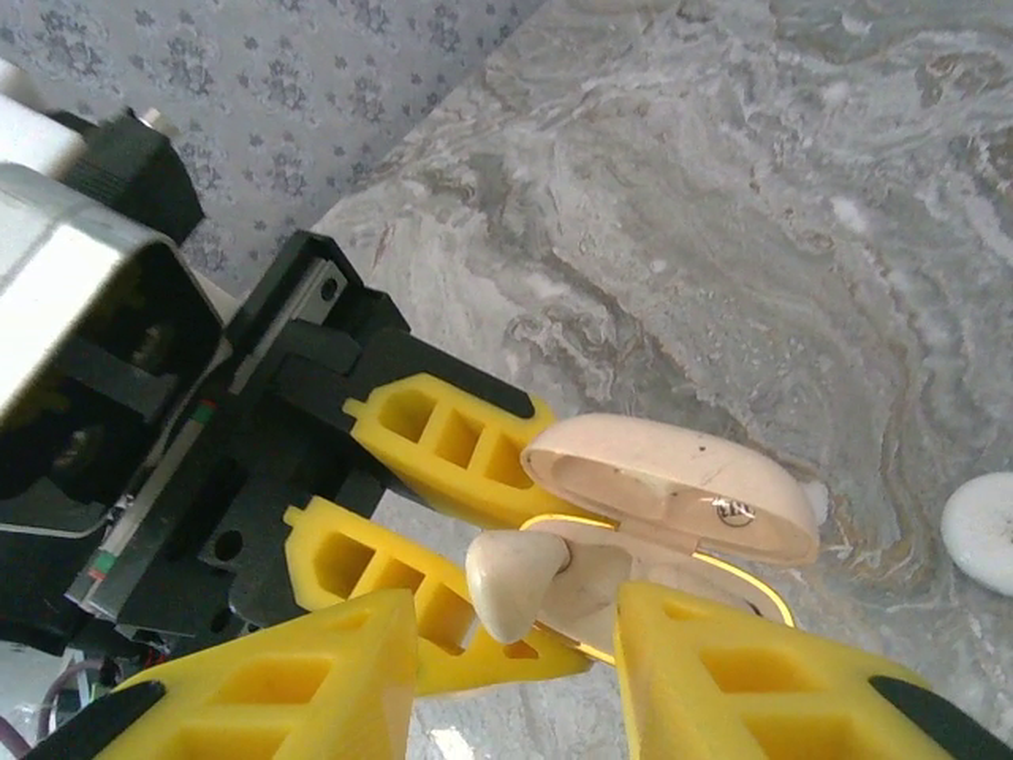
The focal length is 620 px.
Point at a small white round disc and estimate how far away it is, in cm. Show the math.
Location: (978, 507)
Edges: (977, 478), (977, 580)
Apparent size = 580 - 478 = 102 px
Real size ≈ 4.0 cm
Distance from the camera = focal length · real size / apparent size = 620 · 4.0 / 102 = 24.3 cm
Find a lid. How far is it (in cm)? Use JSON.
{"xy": [705, 482], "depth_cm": 9.8}
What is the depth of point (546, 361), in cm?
40.8
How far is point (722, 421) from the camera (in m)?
0.334
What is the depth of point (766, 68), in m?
0.456
